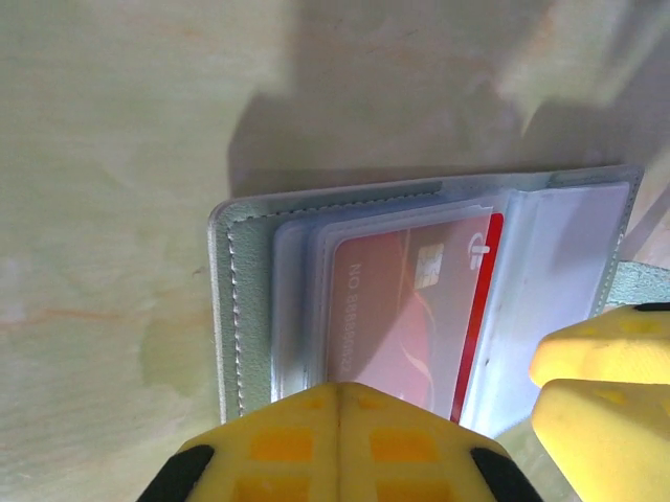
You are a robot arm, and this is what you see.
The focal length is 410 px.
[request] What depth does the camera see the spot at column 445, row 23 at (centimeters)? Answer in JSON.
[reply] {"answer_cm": 9}
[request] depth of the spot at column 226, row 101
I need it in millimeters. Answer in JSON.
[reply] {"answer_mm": 72}
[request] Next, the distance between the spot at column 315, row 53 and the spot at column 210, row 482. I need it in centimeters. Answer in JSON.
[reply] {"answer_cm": 7}
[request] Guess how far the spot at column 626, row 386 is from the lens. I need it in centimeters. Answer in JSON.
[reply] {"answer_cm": 9}
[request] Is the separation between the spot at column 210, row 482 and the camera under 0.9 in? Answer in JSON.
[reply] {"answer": false}
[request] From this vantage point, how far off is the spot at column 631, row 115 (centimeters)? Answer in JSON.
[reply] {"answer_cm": 14}
